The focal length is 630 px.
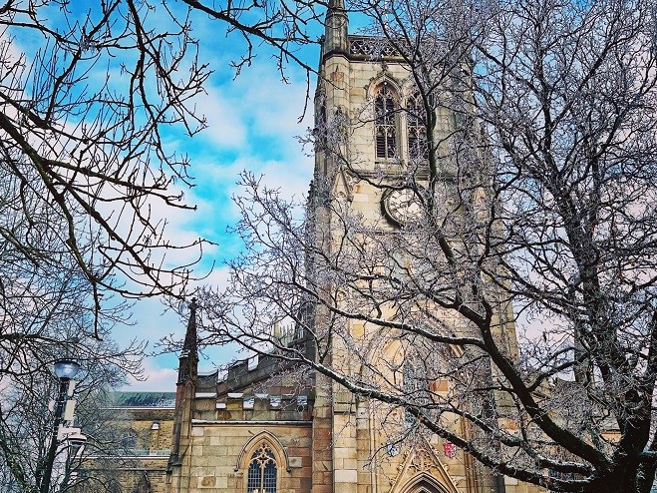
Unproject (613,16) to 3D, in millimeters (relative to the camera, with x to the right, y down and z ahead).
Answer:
(4476, -3603, 9940)

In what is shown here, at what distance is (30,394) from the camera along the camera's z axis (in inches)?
312

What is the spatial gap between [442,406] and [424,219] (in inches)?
119

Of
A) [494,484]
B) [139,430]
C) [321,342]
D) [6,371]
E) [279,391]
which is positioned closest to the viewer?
[6,371]

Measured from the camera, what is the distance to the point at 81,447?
2723 centimetres

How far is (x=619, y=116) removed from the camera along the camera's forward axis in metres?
9.28

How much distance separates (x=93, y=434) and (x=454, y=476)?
47.9 ft

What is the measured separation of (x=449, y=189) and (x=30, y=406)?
29.1 ft

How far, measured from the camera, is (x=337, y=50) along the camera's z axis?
24.8 meters

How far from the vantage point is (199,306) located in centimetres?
883

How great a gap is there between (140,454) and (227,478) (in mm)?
23643

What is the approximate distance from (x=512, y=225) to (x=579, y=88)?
2324mm

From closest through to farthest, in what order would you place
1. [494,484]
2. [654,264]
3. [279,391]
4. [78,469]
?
[654,264] < [494,484] < [279,391] < [78,469]

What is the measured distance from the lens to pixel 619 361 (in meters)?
8.53

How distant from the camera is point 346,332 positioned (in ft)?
45.7

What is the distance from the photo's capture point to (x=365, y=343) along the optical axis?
18046 millimetres

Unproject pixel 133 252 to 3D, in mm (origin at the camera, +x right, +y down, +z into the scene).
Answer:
(-1261, 43, 4063)

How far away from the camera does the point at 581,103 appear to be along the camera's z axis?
32.3ft

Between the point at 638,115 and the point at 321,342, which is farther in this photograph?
the point at 321,342

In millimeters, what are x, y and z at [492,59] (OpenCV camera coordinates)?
(2720, -3105, 10515)

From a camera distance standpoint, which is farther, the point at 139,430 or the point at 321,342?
the point at 139,430

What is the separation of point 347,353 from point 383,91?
441 inches

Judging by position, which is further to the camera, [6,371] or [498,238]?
[498,238]
